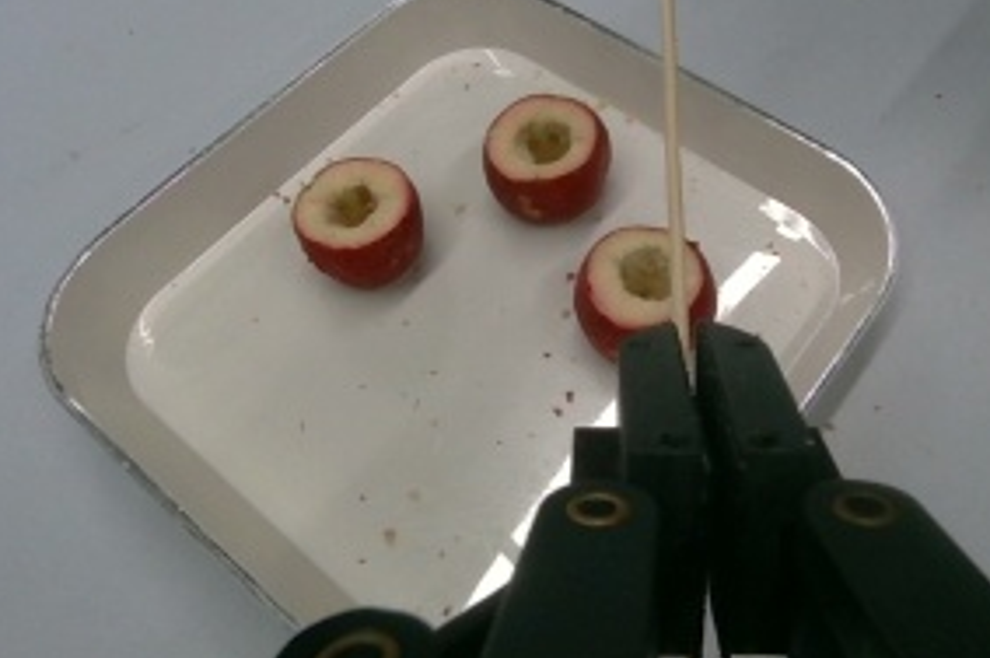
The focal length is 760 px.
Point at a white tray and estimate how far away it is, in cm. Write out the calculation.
Location: (344, 421)
Endpoints: (189, 522), (642, 54)
Size in the image = √((642 − 189)² + (522 − 54)²) = 651 px
Physical size ≈ 15.0 cm
Distance = focal length × physical size / size in the image = 760 × 15.0 / 651 = 17.5 cm
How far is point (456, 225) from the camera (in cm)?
19.0
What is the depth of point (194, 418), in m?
0.170
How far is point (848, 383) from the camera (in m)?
0.173
